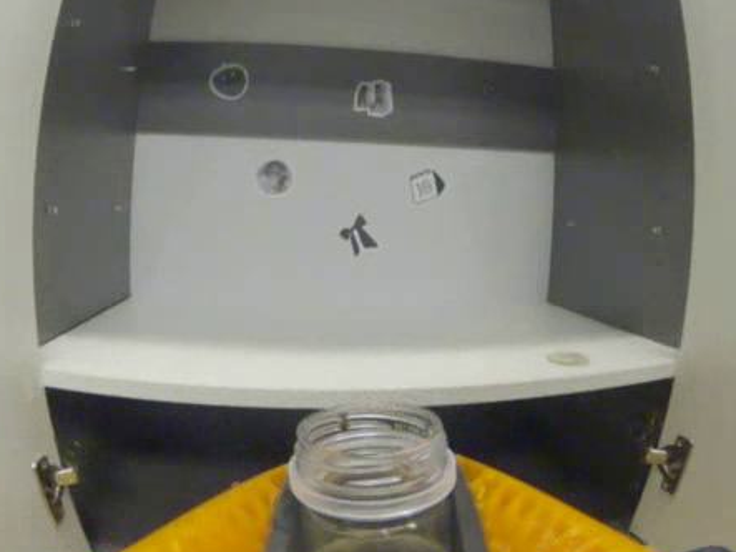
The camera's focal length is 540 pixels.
Range to the point at [652, 512] in centimeters? Answer: Approximately 37.9 centimeters
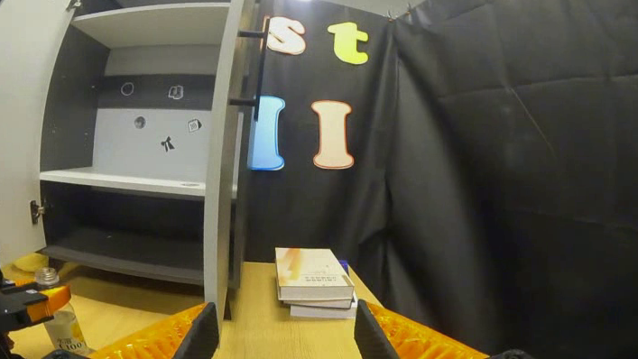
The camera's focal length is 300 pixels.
Range to the point at [307, 321] in centimeters? Answer: Approximately 59.4 centimeters
